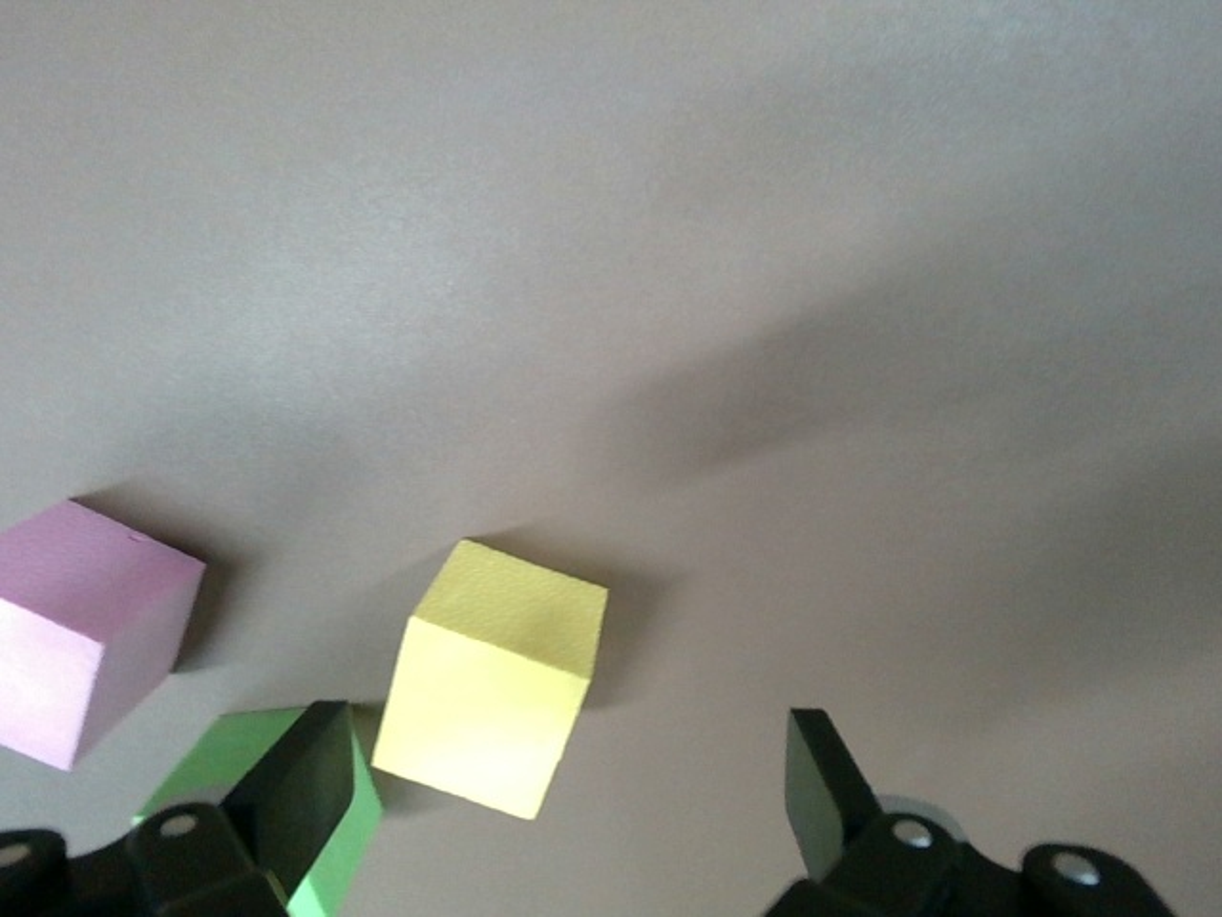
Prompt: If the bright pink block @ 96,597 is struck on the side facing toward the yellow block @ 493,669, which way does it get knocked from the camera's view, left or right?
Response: left

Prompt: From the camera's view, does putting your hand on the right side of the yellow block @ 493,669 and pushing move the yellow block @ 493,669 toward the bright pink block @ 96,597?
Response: yes

